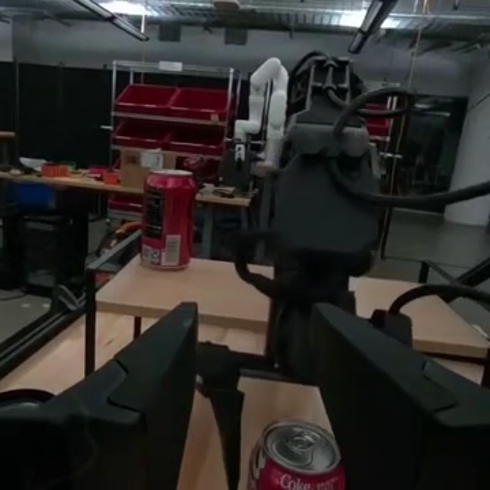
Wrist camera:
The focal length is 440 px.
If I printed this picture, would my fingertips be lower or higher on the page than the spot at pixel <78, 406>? In the picture, the fingertips appear higher than the spot at pixel <78, 406>.
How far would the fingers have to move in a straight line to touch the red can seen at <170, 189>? The fingertips are 44.4 cm from the red can seen at <170, 189>.
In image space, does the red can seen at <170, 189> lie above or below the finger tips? In the frame, the red can seen at <170, 189> is above the finger tips.
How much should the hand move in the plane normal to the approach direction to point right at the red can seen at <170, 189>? To line the gripper up with the red can seen at <170, 189> in its own frame, it should move 6.9 cm to the left and 6.1 cm down.
